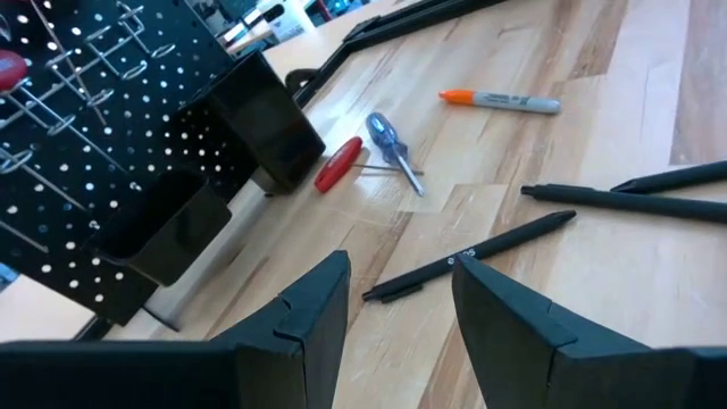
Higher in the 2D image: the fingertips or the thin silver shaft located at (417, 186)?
the thin silver shaft located at (417, 186)

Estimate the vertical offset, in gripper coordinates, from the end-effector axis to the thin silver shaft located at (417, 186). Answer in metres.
down 0.031 metres

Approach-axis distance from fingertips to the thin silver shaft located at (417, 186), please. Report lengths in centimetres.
19.0 centimetres

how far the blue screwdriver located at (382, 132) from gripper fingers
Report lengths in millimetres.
285 millimetres

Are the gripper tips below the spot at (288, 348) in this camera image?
no

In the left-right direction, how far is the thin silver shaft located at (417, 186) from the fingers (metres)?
right 0.030 metres

